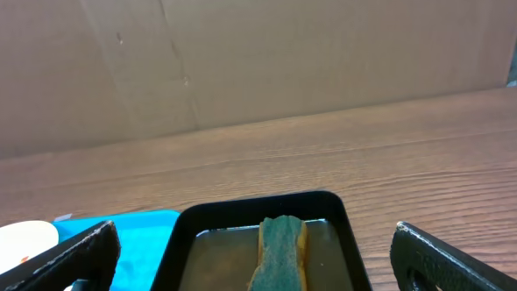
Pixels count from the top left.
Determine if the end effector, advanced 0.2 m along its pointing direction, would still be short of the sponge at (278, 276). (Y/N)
N

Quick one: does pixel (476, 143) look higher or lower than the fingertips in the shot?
higher

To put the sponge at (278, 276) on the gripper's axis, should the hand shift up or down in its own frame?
down

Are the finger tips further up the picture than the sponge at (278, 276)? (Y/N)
Y

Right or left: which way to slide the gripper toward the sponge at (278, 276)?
right

